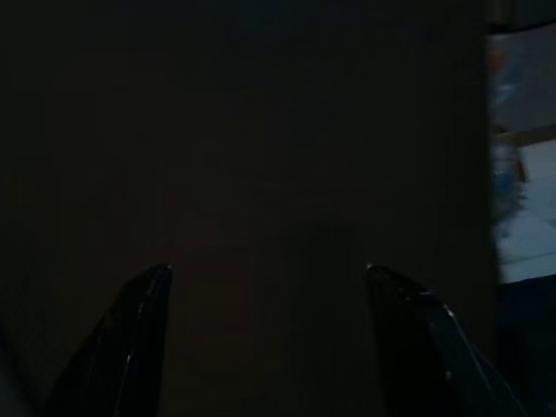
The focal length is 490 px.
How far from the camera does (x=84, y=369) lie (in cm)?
7.3

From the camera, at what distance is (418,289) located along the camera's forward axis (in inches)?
3.80

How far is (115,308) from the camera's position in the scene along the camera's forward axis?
0.281 feet

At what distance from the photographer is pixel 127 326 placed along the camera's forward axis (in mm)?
81

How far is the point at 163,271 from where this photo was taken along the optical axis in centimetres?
10.3
